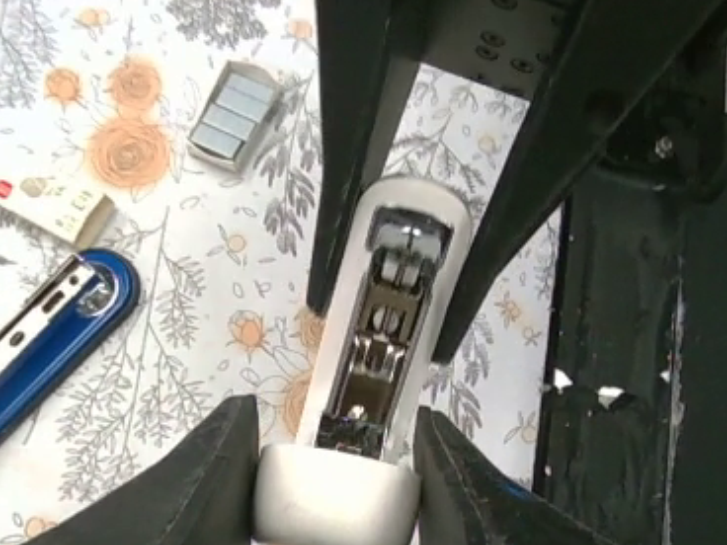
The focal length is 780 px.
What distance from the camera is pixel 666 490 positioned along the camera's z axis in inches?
14.96

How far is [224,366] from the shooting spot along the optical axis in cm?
38.2

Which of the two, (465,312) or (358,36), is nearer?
(358,36)

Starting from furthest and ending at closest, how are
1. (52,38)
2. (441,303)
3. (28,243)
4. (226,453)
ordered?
(52,38), (28,243), (441,303), (226,453)

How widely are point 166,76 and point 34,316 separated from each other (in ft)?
0.516

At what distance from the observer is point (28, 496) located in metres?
0.353

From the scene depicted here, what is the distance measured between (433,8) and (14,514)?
296mm

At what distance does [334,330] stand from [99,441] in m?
0.228

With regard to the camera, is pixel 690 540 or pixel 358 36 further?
pixel 690 540

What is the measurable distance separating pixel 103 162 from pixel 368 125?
27.5 cm

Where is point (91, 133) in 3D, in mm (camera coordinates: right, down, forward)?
(-146, -74, 417)

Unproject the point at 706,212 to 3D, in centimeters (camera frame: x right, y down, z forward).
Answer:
(18.9, -3.3, 43.4)

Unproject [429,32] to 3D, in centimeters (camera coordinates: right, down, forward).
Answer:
(1.7, -6.3, 20.9)

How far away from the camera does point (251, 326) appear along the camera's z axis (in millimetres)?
390

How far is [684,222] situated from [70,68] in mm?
348

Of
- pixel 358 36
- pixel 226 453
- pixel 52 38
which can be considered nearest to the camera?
pixel 226 453

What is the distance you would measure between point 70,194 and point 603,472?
299 mm

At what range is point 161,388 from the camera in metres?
0.376

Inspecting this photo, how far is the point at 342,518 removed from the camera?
0.403ft

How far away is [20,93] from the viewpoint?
0.422 metres

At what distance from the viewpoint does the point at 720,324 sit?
0.413 metres

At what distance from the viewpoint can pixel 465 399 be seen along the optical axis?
387 mm

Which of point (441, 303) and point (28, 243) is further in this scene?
point (28, 243)
